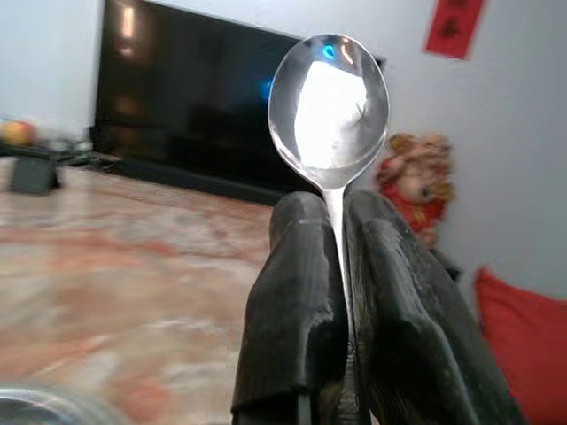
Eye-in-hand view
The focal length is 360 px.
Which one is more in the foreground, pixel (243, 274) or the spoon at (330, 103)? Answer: the spoon at (330, 103)
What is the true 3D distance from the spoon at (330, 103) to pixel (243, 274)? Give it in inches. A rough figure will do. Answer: 16 in
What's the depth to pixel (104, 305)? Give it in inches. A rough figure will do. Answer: 15 in
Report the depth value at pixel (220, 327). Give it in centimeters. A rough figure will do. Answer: 38 cm
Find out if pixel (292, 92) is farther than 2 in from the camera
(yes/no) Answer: yes
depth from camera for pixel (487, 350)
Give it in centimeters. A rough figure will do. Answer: 6 cm
